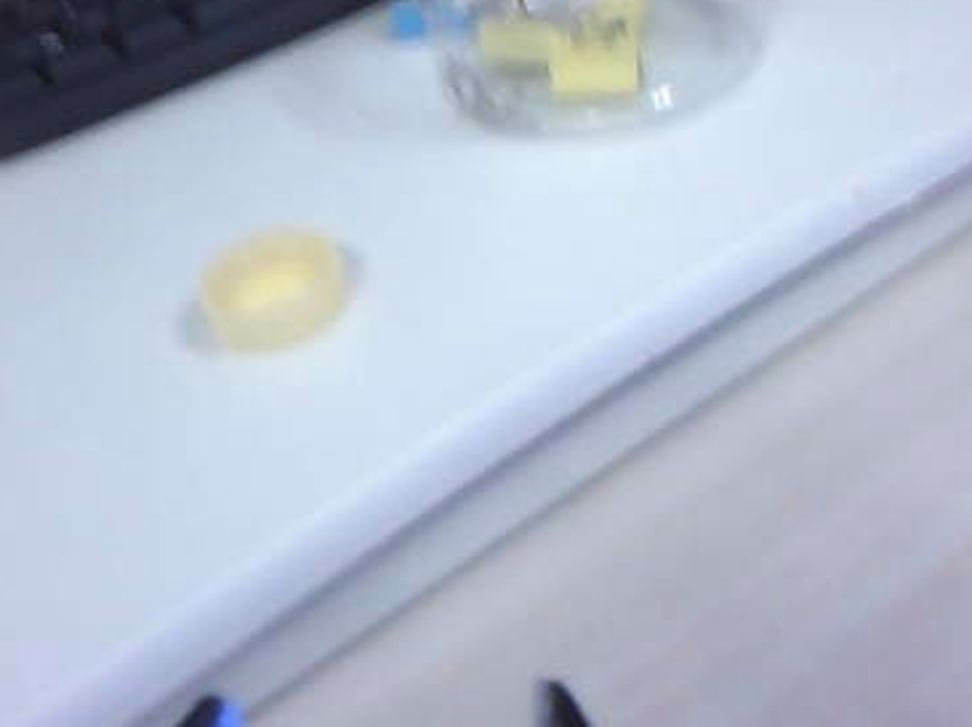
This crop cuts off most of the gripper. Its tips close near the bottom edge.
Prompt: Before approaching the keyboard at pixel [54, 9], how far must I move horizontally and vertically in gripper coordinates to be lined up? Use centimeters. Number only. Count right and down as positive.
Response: -14.5, 4.9

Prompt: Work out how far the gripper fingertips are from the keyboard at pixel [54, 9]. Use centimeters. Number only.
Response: 35.9

